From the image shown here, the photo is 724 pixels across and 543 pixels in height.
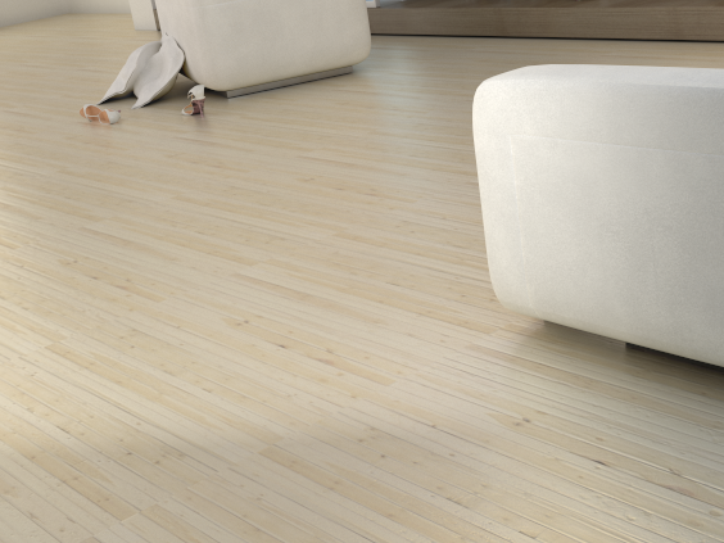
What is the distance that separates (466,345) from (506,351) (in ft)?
0.31

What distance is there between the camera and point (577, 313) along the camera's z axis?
2205mm

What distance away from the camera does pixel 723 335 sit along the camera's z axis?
194 cm

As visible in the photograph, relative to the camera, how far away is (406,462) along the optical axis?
1.97 meters

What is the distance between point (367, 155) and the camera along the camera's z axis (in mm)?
4116

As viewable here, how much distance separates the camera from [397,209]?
3421 mm

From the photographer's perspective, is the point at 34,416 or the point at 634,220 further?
the point at 34,416

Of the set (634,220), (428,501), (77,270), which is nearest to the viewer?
(428,501)

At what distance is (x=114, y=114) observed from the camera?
17.8 feet

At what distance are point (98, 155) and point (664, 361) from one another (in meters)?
3.17

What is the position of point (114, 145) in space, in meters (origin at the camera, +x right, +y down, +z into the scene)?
(-1.07, -0.54, 4.95)

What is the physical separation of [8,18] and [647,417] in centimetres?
1046

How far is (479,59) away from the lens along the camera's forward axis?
5.67 metres

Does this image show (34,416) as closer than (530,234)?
No

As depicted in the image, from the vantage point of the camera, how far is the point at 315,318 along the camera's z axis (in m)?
2.68

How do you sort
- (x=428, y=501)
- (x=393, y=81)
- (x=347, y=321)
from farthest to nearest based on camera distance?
1. (x=393, y=81)
2. (x=347, y=321)
3. (x=428, y=501)

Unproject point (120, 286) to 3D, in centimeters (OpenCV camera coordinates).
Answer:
(-66, 4, 312)

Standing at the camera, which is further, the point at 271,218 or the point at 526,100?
the point at 271,218

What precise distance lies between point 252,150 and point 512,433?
2.66 m

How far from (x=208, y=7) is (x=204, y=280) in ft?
8.79

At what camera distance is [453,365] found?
232 cm

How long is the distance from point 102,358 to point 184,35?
131 inches

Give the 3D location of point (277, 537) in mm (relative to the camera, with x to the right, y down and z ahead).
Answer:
(-133, 423, 1808)
